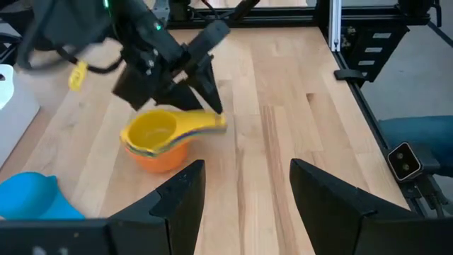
[request] how far till the fingertips are even with the yellow handle at (203, 122)
(Unit: cm) Don't use digits.
[reply] twenty-one centimetres
[request] tool tip to the yellow cup at (153, 130), distance please
(Unit: cm) Don't use digits.
[reply] twenty-six centimetres
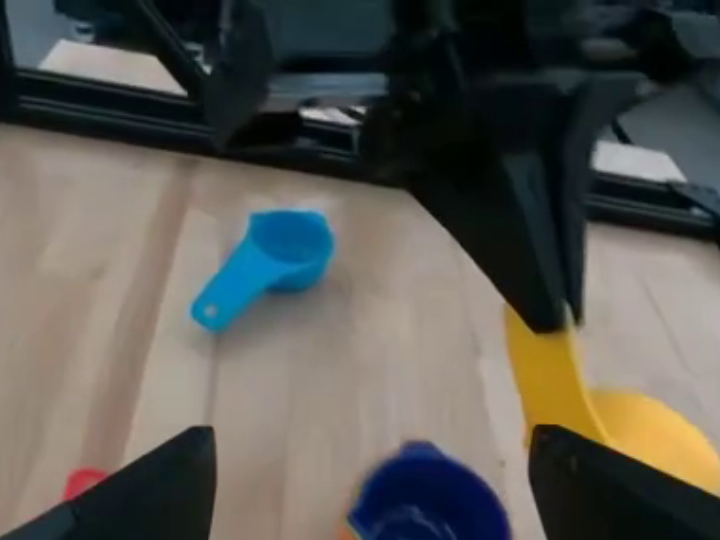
[request] how far till the fingertips are even with the dark blue cup at (423, 537)
(Unit: cm) Don't use digits.
[reply] seventeen centimetres
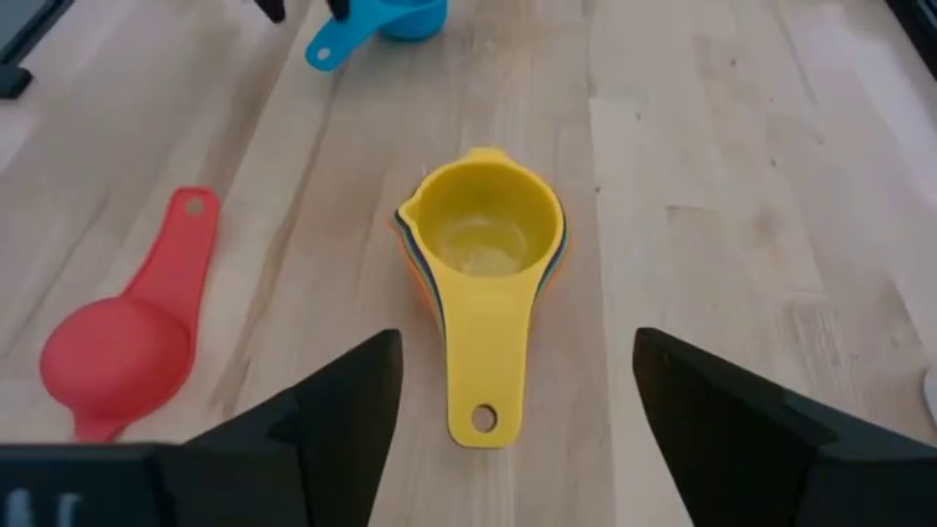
[request] how far till the fingertips are even with the yellow cup at (483, 240)
(Unit: cm) Don't use digits.
[reply] fifteen centimetres
